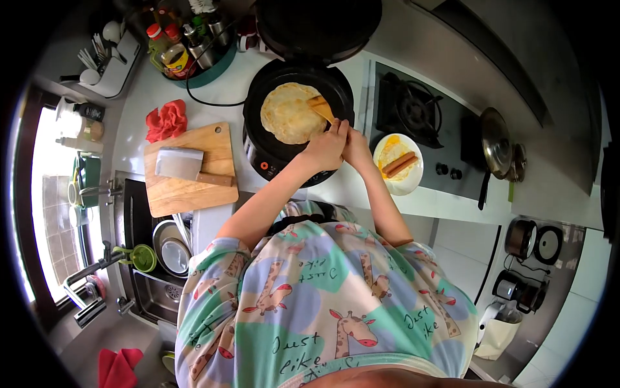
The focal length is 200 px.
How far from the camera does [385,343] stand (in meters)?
0.150

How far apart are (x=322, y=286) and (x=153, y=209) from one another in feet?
2.102

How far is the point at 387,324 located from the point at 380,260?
0.108 m

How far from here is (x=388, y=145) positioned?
613 millimetres

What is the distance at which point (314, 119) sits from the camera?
0.544m

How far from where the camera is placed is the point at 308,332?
0.166 meters

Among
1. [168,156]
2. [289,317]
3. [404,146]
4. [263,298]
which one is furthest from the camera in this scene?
[404,146]

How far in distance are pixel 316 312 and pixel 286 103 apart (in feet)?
1.691

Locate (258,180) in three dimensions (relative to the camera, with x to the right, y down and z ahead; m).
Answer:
(-0.173, -0.040, 0.592)

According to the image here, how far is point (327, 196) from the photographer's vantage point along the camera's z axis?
622 mm

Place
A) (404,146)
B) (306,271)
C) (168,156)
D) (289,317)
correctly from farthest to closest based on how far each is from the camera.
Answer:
(404,146), (168,156), (306,271), (289,317)

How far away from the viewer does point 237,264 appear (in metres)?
0.287

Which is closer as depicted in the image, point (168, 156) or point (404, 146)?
point (168, 156)

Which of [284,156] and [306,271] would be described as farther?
[284,156]

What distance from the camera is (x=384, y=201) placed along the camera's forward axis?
416 millimetres

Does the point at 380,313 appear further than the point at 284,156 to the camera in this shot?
No

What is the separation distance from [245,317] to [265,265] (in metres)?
0.089

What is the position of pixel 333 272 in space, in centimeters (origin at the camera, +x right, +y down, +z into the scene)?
(2.4, 10.4, 24.7)

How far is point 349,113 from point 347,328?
533 mm

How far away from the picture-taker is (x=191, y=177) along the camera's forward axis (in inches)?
20.69

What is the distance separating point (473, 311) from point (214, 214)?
2.221ft

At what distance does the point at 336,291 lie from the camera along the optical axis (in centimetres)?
21.9

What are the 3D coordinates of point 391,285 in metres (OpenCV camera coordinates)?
(0.101, 0.120, 0.228)
